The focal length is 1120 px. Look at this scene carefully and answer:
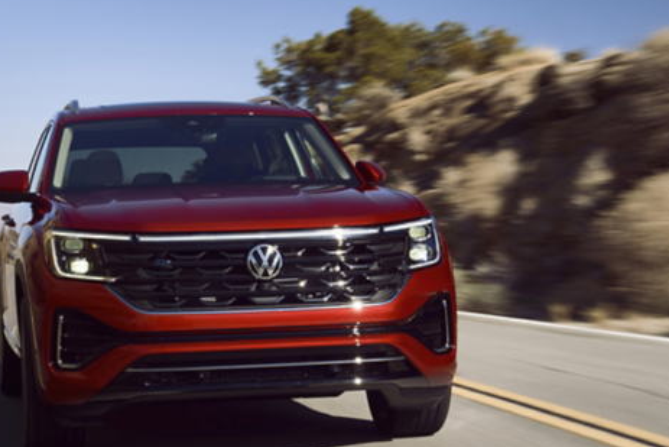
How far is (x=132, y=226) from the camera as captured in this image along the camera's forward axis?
5.10 m

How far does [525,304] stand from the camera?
15.8 metres

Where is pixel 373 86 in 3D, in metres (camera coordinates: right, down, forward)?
(1.14, -4.04, 33.36)

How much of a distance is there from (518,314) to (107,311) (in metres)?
10.2

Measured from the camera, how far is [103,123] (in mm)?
6935

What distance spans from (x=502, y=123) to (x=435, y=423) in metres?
19.0

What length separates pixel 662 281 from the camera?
13968mm

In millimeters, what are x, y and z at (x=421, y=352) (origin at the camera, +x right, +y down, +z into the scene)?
(408, 609, 5367)

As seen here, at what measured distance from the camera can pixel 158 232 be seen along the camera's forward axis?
16.6 feet

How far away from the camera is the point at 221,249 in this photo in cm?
508

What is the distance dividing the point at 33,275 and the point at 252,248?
1109mm

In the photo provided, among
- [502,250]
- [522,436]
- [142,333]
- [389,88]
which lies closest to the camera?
[142,333]

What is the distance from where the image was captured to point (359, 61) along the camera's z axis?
3752 centimetres

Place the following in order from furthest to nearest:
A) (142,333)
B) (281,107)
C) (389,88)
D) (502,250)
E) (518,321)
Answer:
1. (389,88)
2. (502,250)
3. (518,321)
4. (281,107)
5. (142,333)

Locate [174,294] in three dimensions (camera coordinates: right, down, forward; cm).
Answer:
(-72, 32, 504)

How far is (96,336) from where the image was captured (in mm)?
5038

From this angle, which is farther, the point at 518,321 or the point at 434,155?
the point at 434,155

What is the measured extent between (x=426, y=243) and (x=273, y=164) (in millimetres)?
1793

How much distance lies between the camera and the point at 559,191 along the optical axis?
18.5m

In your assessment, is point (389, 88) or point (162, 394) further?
point (389, 88)

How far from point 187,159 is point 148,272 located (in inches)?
69.7

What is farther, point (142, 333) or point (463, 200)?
point (463, 200)

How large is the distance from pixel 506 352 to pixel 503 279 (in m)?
7.97
